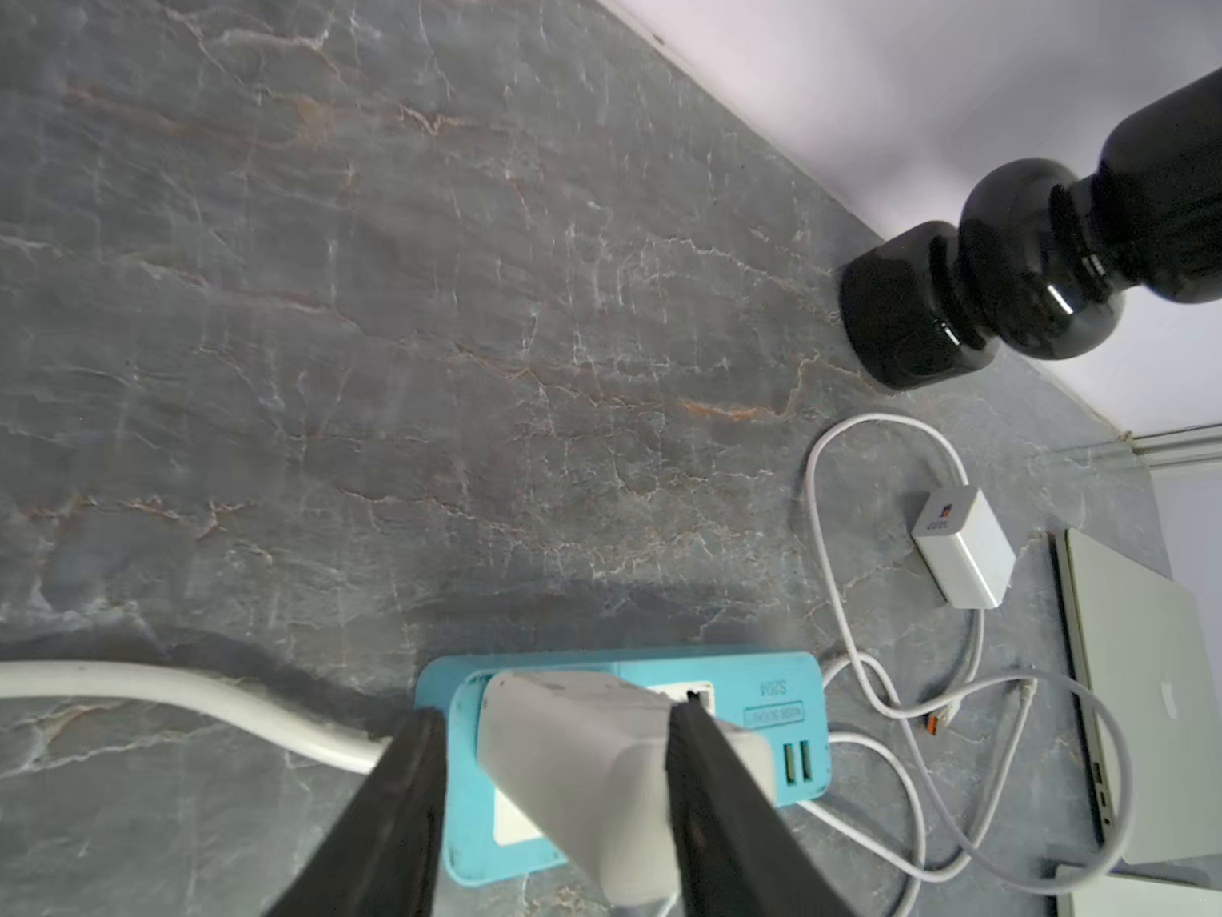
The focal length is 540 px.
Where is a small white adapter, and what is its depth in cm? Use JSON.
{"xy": [968, 554], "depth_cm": 31.2}
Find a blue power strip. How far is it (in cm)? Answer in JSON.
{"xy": [760, 688], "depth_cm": 19.7}
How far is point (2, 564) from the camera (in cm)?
13.1
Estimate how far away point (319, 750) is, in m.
0.15
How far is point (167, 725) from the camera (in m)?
0.14
